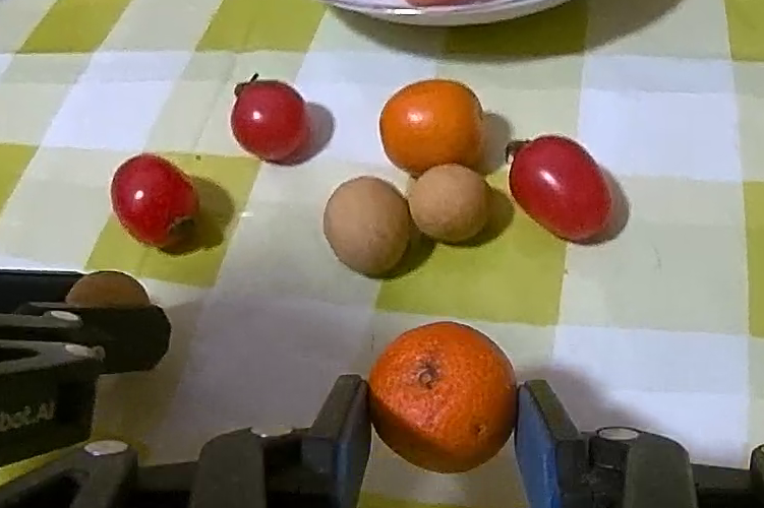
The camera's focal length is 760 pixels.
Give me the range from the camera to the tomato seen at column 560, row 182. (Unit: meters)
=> About 0.225 meters.
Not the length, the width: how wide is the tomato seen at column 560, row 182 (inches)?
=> About 1.0 inches.
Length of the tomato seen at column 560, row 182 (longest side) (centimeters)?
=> About 3.7 centimeters.
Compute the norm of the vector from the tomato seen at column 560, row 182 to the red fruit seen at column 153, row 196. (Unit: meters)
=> About 0.133 meters.
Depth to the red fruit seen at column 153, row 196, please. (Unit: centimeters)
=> About 24.1 centimeters.
